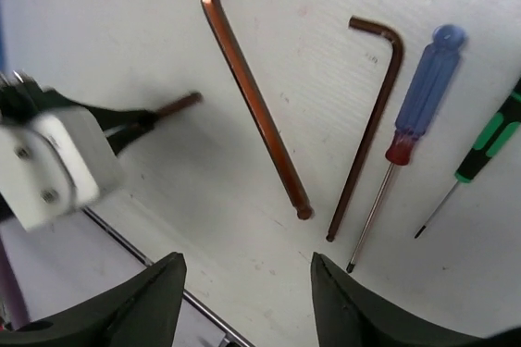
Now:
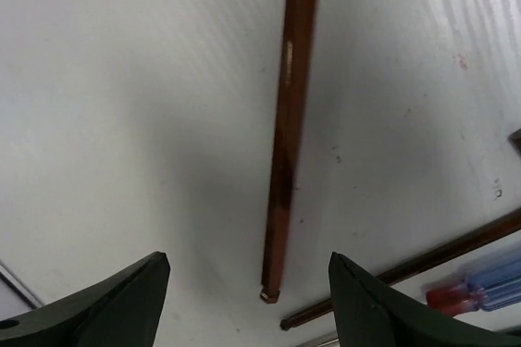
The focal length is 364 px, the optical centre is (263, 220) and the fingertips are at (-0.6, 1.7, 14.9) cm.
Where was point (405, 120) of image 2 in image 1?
[300, 56]
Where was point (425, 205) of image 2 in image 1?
[345, 96]
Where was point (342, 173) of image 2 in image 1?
[293, 107]
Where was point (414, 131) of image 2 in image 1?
[308, 59]
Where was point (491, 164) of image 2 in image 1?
[356, 46]
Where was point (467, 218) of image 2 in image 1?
[371, 88]
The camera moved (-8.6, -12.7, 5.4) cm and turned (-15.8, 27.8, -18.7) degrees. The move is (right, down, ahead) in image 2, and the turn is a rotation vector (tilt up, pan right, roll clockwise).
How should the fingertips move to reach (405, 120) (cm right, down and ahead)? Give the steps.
Same point in image 1: (300, 56)
Lens distortion: small
Corrected for the turn = (300, 56) rotated by (15.8, -27.8, 18.7) degrees = (193, -100)
Parallax in y = -100 - 120 = -220 px
Pixels from centre = -100 - 220 = -320 px
Depth = (focal length * move down - pixels from centre * move ahead) / parallax = (364 * (-12.7) - (-320) * 5.4) / (-220) = (-4622.8 - (-1728)) / (-220) = -2894.8 / (-220) = 13.2 cm
Right of the camera = (x - centre x) * depth / focal length = (405 - 263) * 13.2 / 364 = 5.1 cm
Down from the camera = (y - centre y) * depth / focal length = (120 - 220) * 13.2 / 364 = -3.6 cm
Offset = (right, down, depth) - fingertips = (5.1, -3.6, 13.2) - (-0.6, 1.7, 14.9) = (5.7, -5.3, -1.7) cm
Would the fingertips close on that exact spot? no
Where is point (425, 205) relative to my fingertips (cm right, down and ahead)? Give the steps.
Same point in image 1: (345, 96)
Lens distortion: small
Corrected for the turn = (345, 96) rotated by (15.8, -27.8, 18.7) degrees = (225, -19)
Parallax in y = -19 - 205 = -224 px
Pixels from centre = -19 - 220 = -239 px
Depth = (focal length * move down - pixels from centre * move ahead) / parallax = (364 * (-12.7) - (-239) * 5.4) / (-224) = (-4622.8 - (-1290.6)) / (-224) = -3332.2 / (-224) = 14.9 cm
Right of the camera = (x - centre x) * depth / focal length = (425 - 263) * 14.9 / 364 = 6.6 cm
Down from the camera = (y - centre y) * depth / focal length = (205 - 220) * 14.9 / 364 = -0.6 cm
Offset = (right, down, depth) - fingertips = (6.6, -0.6, 14.9) - (-0.6, 1.7, 14.9) = (7.2, -2.3, 0.0) cm
Would the fingertips close on that exact spot? no
